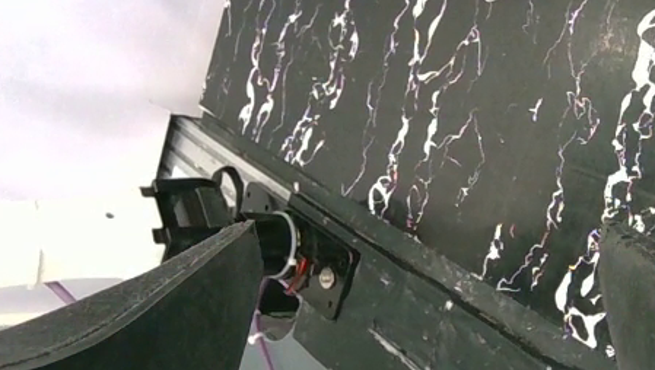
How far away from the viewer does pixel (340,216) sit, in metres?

0.601 m

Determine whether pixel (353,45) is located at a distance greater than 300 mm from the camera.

Yes

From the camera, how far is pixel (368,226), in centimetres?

57.0 cm

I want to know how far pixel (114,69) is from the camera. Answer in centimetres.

82.6 cm

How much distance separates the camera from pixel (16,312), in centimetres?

86.2 cm

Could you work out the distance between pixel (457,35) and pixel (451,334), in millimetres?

237 mm

